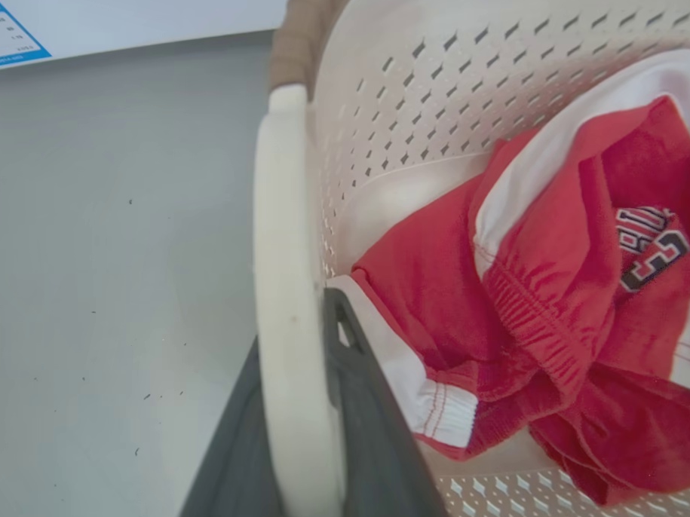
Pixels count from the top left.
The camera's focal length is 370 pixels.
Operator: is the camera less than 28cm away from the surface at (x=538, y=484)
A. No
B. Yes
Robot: B.
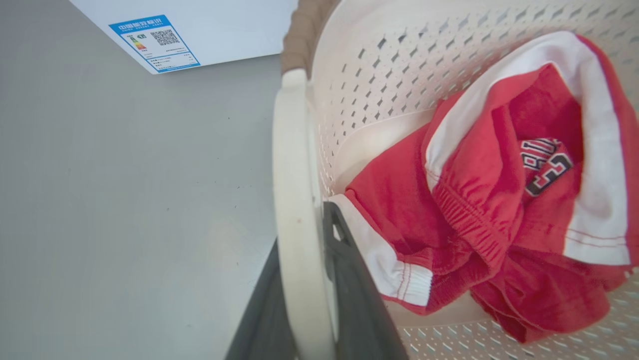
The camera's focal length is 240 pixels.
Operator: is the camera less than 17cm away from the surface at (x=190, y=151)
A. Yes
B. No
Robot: B.
